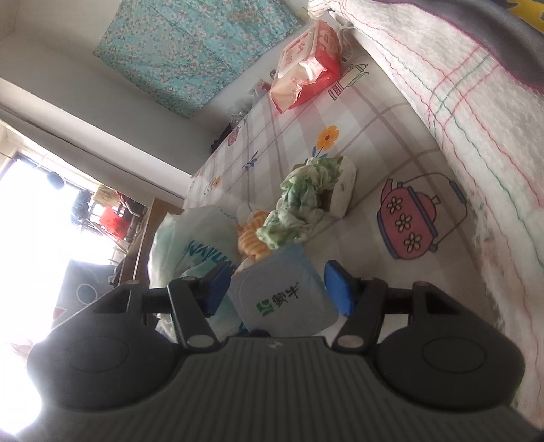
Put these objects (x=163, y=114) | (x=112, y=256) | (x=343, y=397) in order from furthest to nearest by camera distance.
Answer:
(x=112, y=256), (x=163, y=114), (x=343, y=397)

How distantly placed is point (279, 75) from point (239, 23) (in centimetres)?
152.5

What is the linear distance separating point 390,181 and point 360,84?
0.166 metres

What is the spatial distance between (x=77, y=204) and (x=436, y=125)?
2693 mm

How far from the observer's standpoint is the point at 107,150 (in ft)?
5.020

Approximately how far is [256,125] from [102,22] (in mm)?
1947

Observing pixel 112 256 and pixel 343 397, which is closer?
pixel 343 397

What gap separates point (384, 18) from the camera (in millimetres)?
187

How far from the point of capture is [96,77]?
58.65 inches

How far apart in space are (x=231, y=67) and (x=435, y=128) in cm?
189.4

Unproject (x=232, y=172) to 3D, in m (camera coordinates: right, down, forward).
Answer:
(-0.091, -0.073, 0.526)

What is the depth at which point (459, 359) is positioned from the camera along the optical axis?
4.2 centimetres

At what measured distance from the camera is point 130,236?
203.1 cm

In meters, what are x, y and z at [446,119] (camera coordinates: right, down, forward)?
(0.114, -0.059, 0.134)

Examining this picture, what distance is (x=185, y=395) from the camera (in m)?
0.041

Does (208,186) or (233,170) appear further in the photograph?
(208,186)

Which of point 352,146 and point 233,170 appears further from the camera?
point 233,170

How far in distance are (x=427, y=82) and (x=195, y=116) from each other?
2123 mm

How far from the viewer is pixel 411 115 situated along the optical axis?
21.0 cm

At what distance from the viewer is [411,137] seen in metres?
0.202

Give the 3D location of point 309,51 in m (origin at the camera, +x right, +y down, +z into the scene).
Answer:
(0.052, -0.236, 0.331)

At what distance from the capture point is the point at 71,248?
79.47 inches

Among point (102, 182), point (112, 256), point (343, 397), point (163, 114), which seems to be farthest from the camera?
point (112, 256)
